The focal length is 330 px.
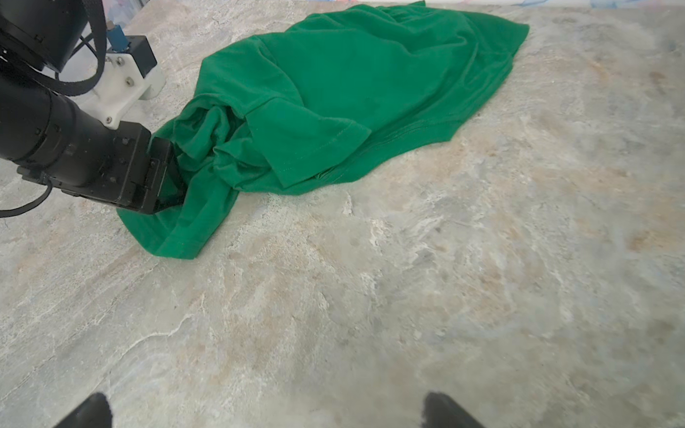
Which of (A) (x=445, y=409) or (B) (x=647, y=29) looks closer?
(A) (x=445, y=409)

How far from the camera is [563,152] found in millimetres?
347

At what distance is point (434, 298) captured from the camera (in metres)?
0.277

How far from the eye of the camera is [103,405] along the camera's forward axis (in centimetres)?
7.8

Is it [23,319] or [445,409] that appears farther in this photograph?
[23,319]

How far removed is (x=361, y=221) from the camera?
31.4 cm

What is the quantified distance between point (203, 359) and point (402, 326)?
16.1 cm

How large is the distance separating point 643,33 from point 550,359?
0.356 m

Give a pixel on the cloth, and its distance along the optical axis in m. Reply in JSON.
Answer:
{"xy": [357, 83], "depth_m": 0.389}

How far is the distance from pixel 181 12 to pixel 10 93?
18.77 inches

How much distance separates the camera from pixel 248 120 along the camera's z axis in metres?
0.318

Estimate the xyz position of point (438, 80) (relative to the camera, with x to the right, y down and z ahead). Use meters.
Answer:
(0.095, -0.131, 0.379)

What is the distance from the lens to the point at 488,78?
39.6 cm

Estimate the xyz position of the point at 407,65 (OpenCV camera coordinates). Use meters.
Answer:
(0.067, -0.155, 0.395)

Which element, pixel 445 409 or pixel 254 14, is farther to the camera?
pixel 254 14

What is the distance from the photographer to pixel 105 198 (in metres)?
0.231

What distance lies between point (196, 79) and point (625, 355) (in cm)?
50.8

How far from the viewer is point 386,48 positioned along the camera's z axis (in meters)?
0.403
